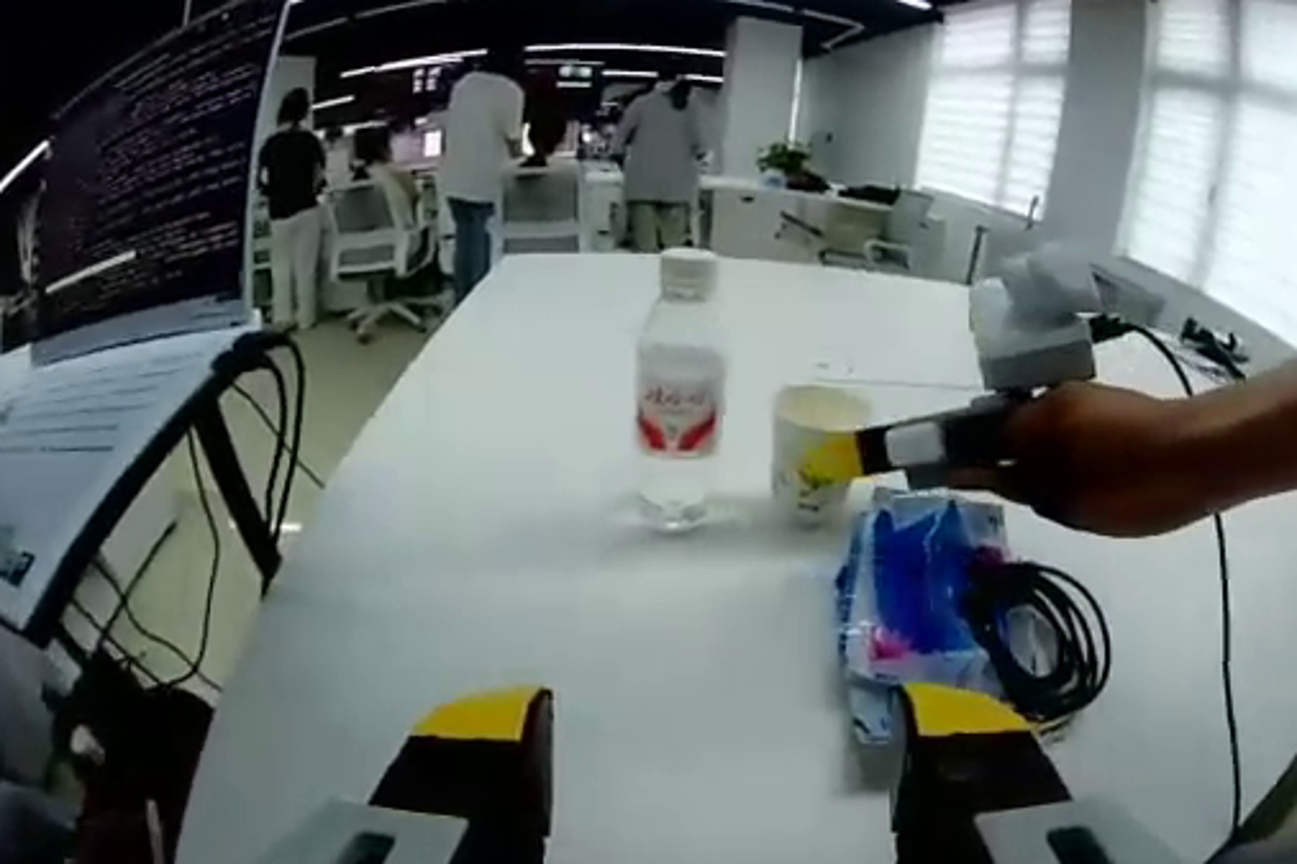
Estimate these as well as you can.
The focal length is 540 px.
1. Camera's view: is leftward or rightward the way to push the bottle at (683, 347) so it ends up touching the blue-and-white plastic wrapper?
rightward
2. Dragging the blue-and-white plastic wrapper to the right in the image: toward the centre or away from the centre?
away from the centre
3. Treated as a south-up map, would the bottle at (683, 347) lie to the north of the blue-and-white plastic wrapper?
no
